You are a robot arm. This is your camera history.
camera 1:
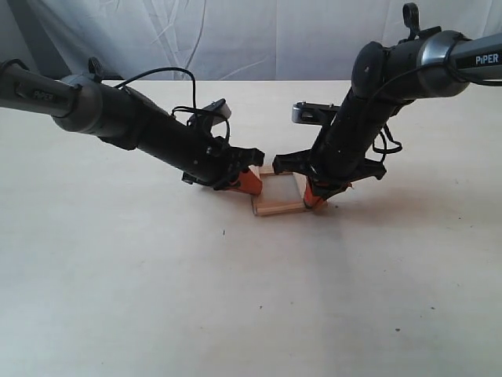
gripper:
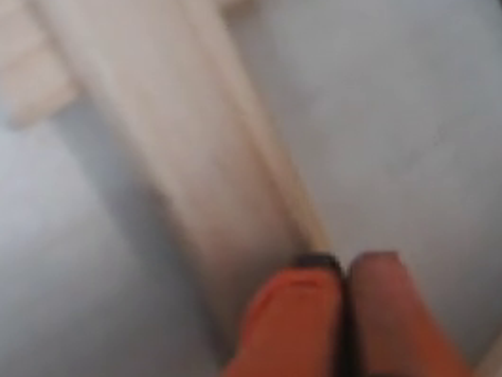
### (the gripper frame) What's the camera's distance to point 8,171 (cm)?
11.8 cm.

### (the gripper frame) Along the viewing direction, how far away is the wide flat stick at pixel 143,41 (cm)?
11.1 cm.

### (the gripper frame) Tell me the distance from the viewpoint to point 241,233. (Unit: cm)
11.9 cm.

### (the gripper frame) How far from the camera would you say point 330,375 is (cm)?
9.1 cm.

